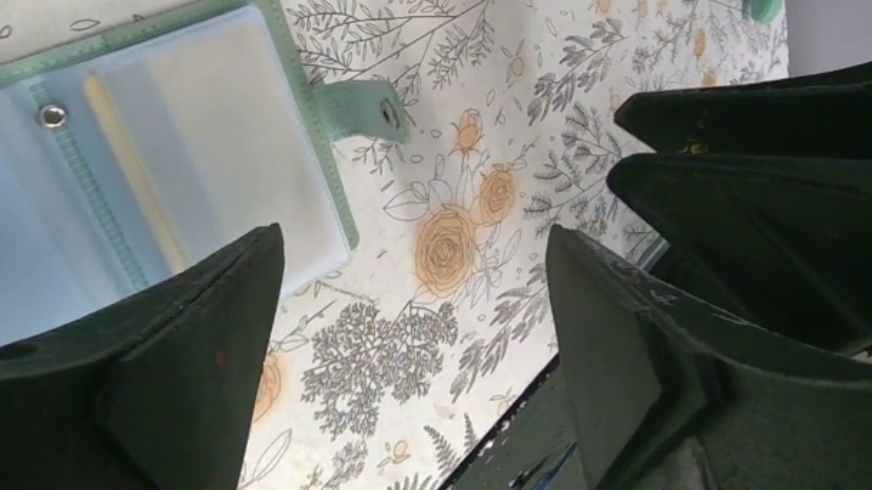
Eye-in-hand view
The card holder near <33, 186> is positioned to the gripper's left.
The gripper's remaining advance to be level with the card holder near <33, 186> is 18 millimeters.
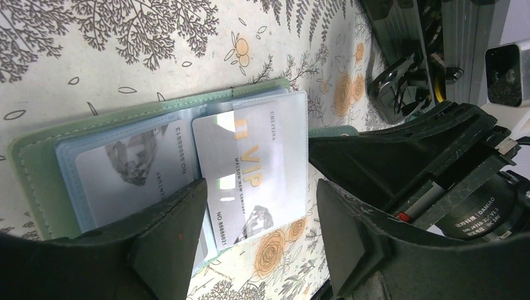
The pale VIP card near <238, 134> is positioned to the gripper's left.
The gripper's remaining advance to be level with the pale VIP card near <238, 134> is 26 millimeters.
